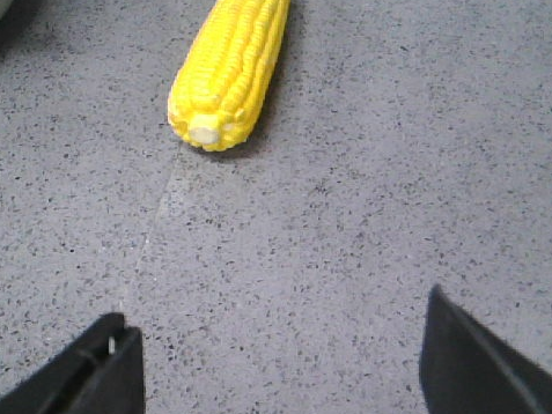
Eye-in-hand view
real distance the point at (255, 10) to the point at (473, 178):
16.0 cm
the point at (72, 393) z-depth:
8.3 cm
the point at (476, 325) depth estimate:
10.1 cm
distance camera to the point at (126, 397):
10.0 cm
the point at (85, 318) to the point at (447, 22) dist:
31.1 cm
